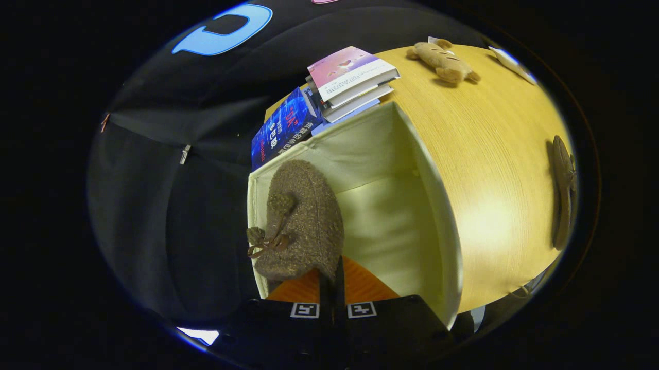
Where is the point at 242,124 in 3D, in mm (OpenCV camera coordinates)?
(-456, -381, 685)

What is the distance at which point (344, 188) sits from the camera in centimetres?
28.7

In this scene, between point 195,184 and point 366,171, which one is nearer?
point 366,171

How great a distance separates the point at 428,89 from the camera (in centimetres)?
26.4

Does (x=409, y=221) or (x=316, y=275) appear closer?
(x=316, y=275)

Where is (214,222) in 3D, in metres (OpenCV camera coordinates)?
(-0.548, 0.164, 0.623)

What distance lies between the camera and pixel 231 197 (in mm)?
727

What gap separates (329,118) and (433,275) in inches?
14.67

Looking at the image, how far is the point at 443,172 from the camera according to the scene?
0.776ft

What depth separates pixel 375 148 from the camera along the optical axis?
175 millimetres

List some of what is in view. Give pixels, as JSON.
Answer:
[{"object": "open storage box", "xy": [437, 205]}, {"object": "table", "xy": [489, 154]}, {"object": "plush toy", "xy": [443, 61]}]

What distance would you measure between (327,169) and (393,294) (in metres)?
0.174

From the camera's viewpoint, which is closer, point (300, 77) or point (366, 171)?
point (366, 171)

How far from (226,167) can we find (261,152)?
18.82 inches

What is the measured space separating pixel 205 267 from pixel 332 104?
0.832m

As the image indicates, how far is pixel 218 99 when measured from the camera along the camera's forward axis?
48.8cm

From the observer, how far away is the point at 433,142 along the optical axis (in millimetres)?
252

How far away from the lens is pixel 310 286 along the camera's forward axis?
8.9cm
